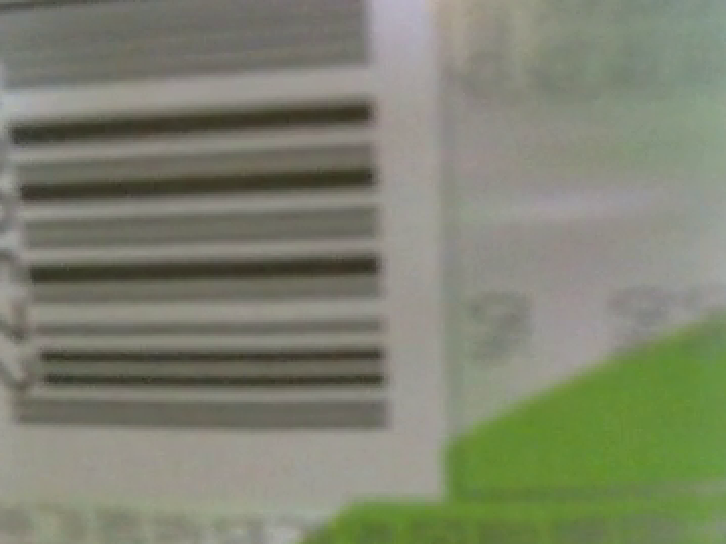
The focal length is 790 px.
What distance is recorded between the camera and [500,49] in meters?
0.045

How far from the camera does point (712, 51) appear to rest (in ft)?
0.146

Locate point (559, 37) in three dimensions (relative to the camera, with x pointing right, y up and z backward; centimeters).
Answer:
(1.1, 1.3, -4.5)

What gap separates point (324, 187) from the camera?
0.153 ft

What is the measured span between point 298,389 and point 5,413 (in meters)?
0.020

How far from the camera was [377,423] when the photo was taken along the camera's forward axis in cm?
4.8

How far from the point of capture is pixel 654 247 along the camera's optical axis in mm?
46

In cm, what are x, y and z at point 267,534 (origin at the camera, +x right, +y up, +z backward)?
(-0.6, -1.7, -4.9)

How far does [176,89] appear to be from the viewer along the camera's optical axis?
0.047 m

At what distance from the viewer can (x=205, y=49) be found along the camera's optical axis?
0.154 ft

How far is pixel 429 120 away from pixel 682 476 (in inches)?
1.03

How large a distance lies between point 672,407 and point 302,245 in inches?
0.95

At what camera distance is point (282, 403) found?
0.048 meters

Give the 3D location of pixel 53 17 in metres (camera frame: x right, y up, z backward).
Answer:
(-0.018, 0.015, -0.048)

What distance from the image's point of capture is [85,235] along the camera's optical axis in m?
0.049

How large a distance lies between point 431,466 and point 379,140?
2.0 centimetres

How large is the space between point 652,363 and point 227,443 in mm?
26
